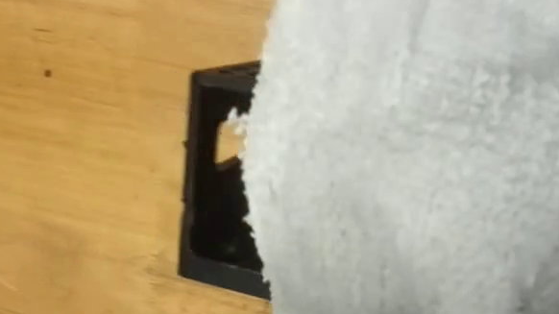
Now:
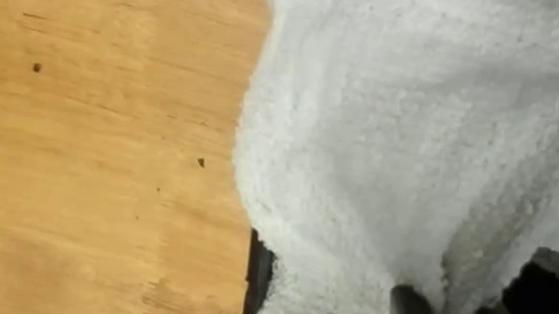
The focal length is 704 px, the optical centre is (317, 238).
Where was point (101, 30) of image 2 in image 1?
[96, 37]
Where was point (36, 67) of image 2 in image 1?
[48, 73]
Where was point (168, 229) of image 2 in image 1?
[162, 206]
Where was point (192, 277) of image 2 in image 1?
hidden
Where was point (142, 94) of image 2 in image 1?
[132, 89]
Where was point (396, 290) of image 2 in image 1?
moved
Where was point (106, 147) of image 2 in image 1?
[106, 137]
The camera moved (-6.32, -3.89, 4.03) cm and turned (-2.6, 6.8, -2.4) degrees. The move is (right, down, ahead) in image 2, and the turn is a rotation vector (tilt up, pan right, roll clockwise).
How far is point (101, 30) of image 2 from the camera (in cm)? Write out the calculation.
In image 1: (96, 37)
Lens distortion: small
Without the rotation = (96, 37) rotated by (2.6, -6.8, 2.4) degrees = (6, -20)
Parallax in x = 6 - 101 = -95 px
Pixels from centre = 6 - 317 = -311 px
Depth = (focal length · move right - pixels from centre · move ahead) / parallax = (704 · (-6.32) - (-311) · 4.03) / (-95) = (-4449.28 - (-1253.33)) / (-95) = -3195.95 / (-95) = 33.6 cm
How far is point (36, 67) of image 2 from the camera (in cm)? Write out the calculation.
In image 1: (48, 73)
Lens distortion: small
Without the rotation = (48, 73) rotated by (2.6, -6.8, 2.4) degrees = (-48, 15)
Parallax in x = -48 - 36 = -84 px
Pixels from centre = -48 - 317 = -365 px
Depth = (focal length · move right - pixels from centre · move ahead) / parallax = (704 · (-6.32) - (-365) · 4.03) / (-84) = (-4449.28 - (-1470.95)) / (-84) = -2978.33 / (-84) = 35.5 cm
